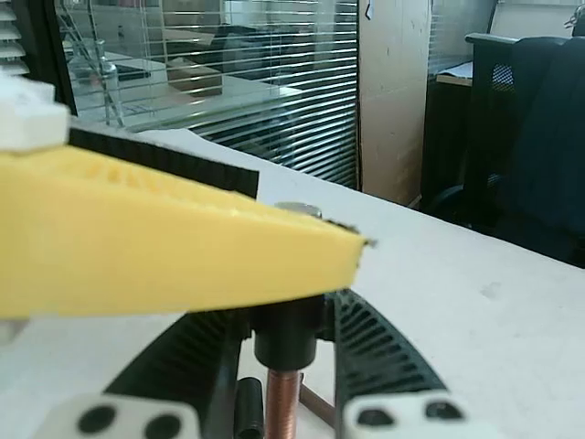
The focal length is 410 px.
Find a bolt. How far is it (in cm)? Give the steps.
Location: (283, 402)
Endpoints: (266, 403), (297, 405)
Apparent span = √((297 - 266)² + (405 - 403)²) = 31 px
Actual span ≈ 1.0 cm
Depth = focal length × actual span / apparent span = 410 × 1.0 / 31 = 13.2 cm
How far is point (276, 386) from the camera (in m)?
0.132
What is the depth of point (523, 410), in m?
0.272
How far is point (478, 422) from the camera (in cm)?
7.4
